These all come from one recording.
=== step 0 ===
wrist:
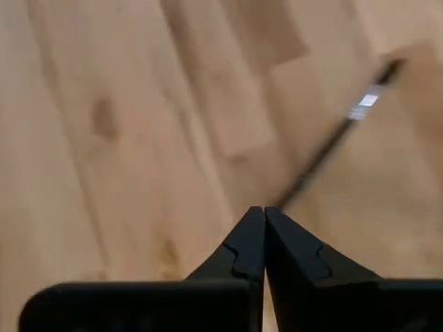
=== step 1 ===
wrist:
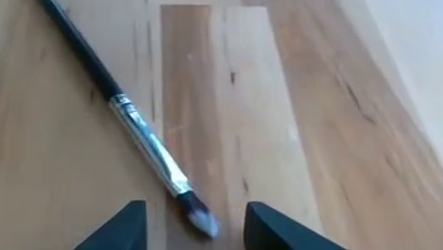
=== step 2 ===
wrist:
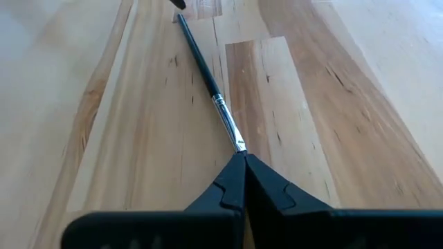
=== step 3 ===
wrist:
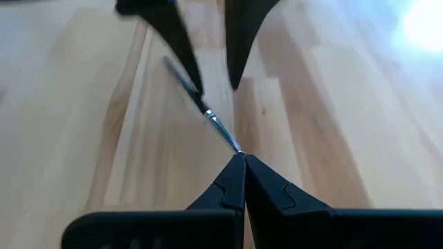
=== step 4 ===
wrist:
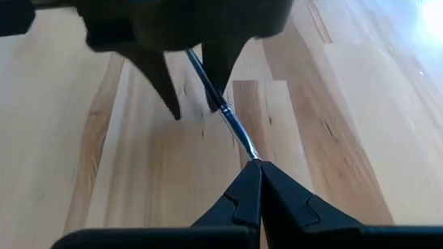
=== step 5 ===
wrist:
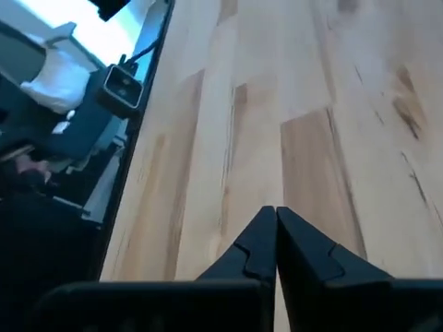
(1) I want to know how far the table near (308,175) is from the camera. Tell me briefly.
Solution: It's roughly 17.9 cm from the lens.
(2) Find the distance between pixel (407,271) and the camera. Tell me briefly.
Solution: About 12.2 cm from the camera.
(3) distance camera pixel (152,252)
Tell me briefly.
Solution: About 23.8 cm from the camera.
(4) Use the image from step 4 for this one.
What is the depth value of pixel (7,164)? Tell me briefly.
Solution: It's 16.5 cm away.
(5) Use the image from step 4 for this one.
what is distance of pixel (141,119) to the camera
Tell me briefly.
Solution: That's 18.8 cm.
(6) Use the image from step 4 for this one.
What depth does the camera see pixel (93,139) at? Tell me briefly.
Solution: Roughly 17.7 cm.
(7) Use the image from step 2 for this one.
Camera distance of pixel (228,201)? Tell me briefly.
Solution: Maybe 6.2 cm.
